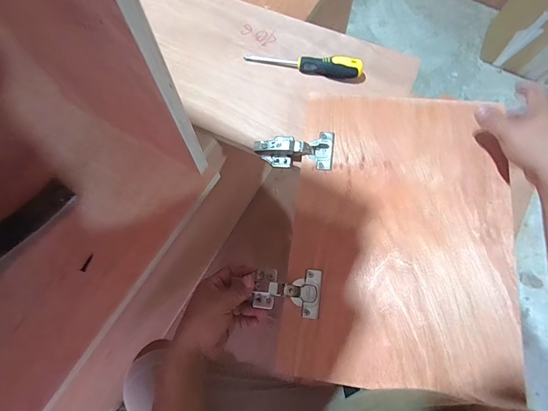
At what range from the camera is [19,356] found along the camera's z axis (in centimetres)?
40.0

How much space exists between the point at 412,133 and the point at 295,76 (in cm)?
22.4

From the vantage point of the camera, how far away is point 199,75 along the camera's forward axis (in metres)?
0.552

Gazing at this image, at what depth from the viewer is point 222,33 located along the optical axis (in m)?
0.600

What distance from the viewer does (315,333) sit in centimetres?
40.0

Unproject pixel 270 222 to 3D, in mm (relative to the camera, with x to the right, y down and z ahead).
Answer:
(-10, 53, 963)

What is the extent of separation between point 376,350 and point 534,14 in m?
1.326

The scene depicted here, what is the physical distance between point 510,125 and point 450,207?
12.2cm

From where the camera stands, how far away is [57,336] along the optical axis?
40.8 cm

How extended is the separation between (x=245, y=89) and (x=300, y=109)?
103 mm

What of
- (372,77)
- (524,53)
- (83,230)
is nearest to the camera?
(83,230)

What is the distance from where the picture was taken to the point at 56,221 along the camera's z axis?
450 millimetres

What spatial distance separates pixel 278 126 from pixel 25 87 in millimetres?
371

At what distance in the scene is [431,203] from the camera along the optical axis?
0.436 metres

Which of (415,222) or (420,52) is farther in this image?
(420,52)

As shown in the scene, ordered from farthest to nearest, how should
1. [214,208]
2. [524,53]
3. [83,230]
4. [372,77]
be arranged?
[524,53]
[214,208]
[372,77]
[83,230]

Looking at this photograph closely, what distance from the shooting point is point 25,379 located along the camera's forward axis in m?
0.393

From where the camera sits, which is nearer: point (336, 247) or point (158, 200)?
point (336, 247)

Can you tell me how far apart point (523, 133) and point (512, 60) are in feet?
3.832

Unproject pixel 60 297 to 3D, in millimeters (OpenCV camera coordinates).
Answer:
(-283, 122, 419)

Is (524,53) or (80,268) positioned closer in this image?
(80,268)

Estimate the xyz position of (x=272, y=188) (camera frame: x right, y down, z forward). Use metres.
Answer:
(-0.005, -0.053, 0.954)

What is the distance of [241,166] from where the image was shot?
0.765 m
